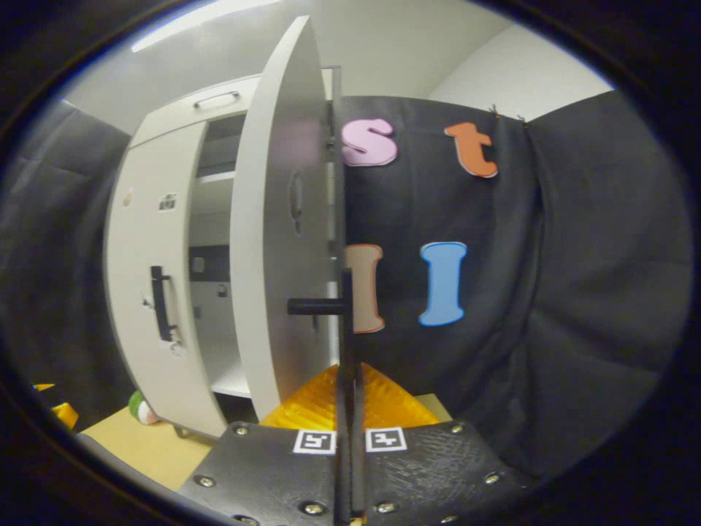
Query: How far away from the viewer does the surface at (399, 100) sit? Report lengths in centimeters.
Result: 70.6 cm.
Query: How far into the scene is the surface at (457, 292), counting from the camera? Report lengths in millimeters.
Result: 687 mm.
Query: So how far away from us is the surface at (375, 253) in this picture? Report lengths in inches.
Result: 26.7 in.
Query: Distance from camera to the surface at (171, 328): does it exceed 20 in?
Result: No.
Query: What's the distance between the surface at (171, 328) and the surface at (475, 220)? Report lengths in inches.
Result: 33.7 in.
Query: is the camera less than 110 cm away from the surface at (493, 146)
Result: Yes.
